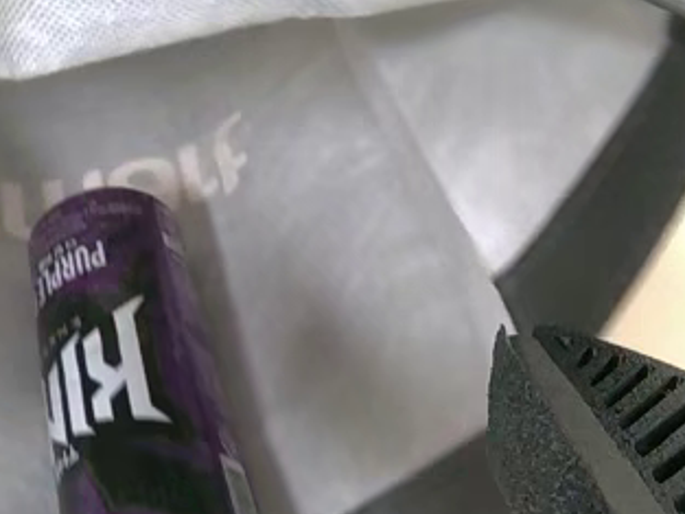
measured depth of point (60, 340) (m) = 0.259
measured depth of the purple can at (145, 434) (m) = 0.233
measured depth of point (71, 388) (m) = 0.247
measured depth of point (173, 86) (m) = 0.365
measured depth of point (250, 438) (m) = 0.272
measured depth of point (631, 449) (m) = 0.089
